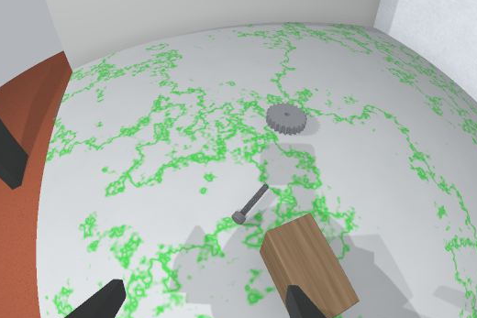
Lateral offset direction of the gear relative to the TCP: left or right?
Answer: Going by the photo, right.
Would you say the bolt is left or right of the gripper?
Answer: For the bolt, it's right.
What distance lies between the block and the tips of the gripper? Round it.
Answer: Distance is 0.08m.
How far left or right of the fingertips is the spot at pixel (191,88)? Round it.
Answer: Roughly 0.05m left.
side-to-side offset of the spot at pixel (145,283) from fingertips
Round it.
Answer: From here, 0.06m left.
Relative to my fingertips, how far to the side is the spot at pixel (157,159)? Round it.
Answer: Something like 0.07m left.
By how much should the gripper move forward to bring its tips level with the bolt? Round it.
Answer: Estimated 0.11m.
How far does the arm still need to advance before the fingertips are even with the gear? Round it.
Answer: Approx. 0.19m.
